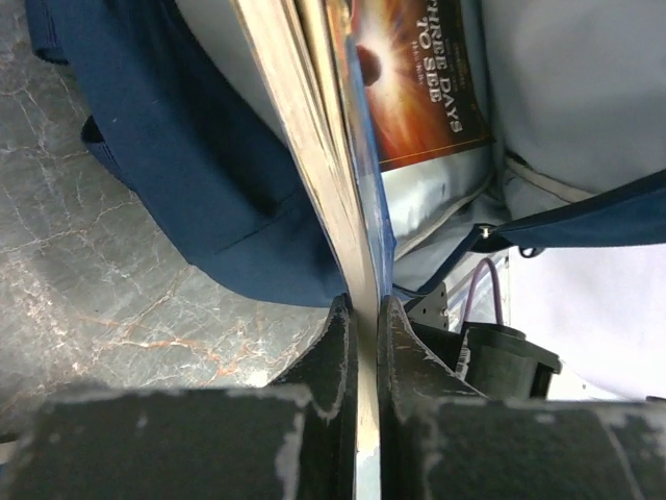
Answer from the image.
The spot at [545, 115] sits 0.309 meters from the camera.
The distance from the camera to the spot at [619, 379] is 0.618 meters.
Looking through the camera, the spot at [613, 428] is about 0.030 meters away.
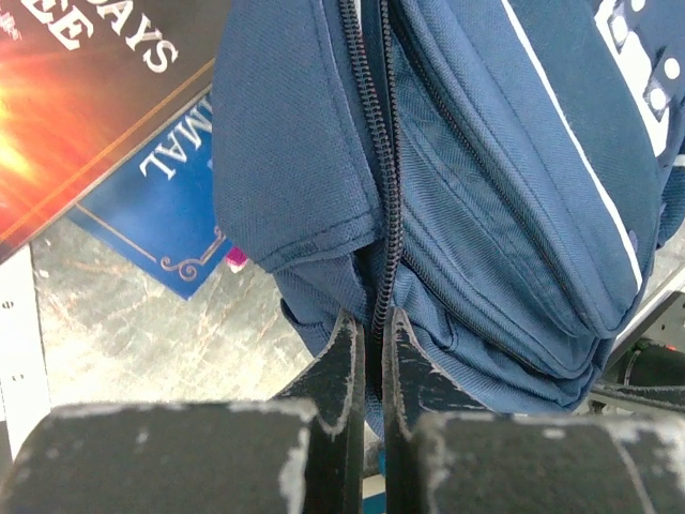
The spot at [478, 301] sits 0.175 meters from the camera.
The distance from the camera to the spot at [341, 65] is 0.120 meters.
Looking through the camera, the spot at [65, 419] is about 0.036 meters away.
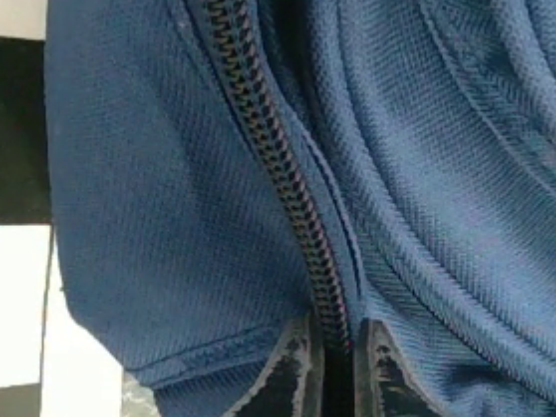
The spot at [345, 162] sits 0.136 meters from the camera.
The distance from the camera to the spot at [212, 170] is 0.135 meters.
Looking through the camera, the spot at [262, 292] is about 0.143 meters away.
